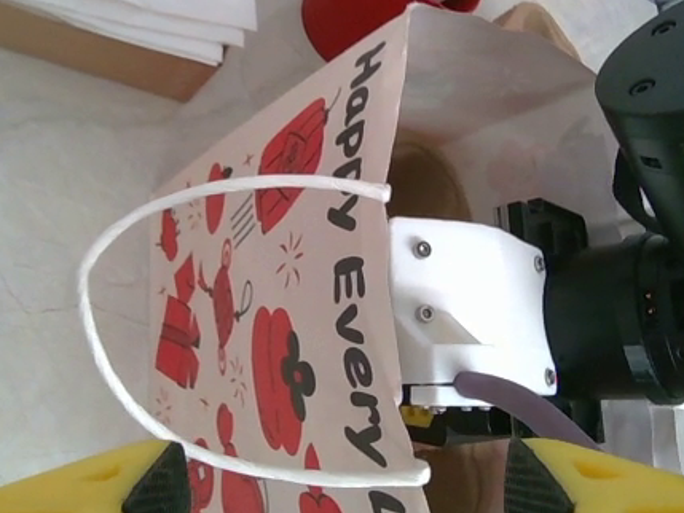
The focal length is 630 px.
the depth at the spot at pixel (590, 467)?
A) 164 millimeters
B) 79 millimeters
B
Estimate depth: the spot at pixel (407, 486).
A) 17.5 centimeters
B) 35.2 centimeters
A
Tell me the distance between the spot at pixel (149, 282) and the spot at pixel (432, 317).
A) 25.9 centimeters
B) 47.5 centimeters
A
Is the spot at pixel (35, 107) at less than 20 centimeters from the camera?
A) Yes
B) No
B
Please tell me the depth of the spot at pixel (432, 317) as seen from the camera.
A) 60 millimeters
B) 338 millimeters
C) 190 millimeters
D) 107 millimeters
C
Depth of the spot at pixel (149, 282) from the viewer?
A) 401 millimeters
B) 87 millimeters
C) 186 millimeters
A
